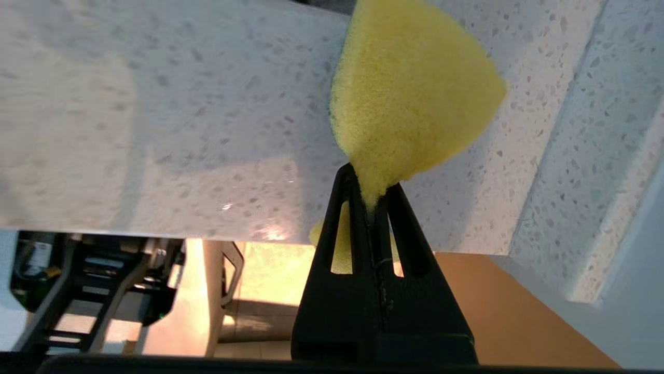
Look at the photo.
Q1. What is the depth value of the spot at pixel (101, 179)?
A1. Approx. 5 in.

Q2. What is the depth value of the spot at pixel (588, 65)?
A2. Approx. 6 in.

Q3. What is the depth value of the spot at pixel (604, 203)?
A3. Approx. 6 in.

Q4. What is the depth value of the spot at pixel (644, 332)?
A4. Approx. 6 in.

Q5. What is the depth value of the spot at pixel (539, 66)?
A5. Approx. 6 in.

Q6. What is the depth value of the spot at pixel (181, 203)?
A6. Approx. 6 in.

